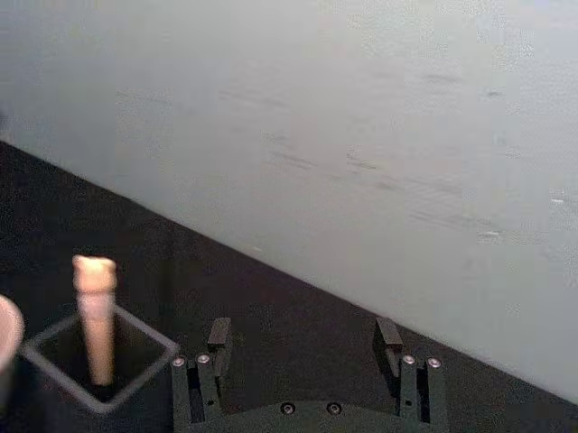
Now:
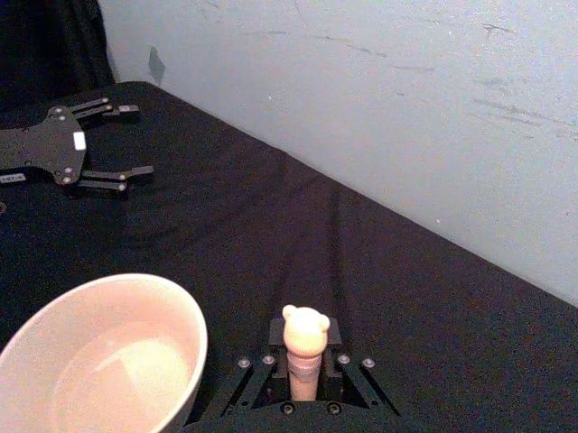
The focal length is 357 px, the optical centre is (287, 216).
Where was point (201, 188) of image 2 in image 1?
[36, 226]
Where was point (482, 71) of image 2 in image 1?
[272, 132]
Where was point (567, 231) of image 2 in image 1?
[337, 245]
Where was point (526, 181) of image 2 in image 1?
[308, 210]
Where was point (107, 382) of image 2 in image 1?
out of view
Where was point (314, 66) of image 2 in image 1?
[154, 123]
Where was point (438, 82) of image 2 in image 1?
[245, 139]
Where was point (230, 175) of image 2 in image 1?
[70, 216]
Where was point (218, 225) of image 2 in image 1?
[50, 257]
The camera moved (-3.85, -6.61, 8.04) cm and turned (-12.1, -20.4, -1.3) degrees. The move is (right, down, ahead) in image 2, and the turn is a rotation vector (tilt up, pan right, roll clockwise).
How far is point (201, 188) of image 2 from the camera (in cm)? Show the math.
Same point in image 1: (36, 226)
Lens distortion: small
With the camera's turn undone = (36, 226) rotated by (12.1, 20.4, 1.3) degrees = (192, 150)
Parallax in y = 150 − 188 = -38 px
Pixels from centre = 150 − 216 = -66 px
Depth = (focal length × move down − pixels from centre × move ahead) / parallax = (357 × (-6.61) − (-66) × 8.04) / (-38) = (-2359.77 − (-530.64)) / (-38) = -1829.13 / (-38) = 48.1 cm
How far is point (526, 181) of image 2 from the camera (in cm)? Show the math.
Same point in image 1: (308, 210)
Lens distortion: small
With the camera's turn undone = (308, 210) rotated by (12.1, 20.4, 1.3) degrees = (448, 130)
Parallax in x = 448 − 526 = -78 px
Pixels from centre = 448 − 287 = 161 px
Depth = (focal length × move right − pixels from centre × move ahead) / parallax = (357 × (-3.85) − 161 × 8.04) / (-78) = (-1374.45 − 1294.44) / (-78) = -2668.89 / (-78) = 34.2 cm
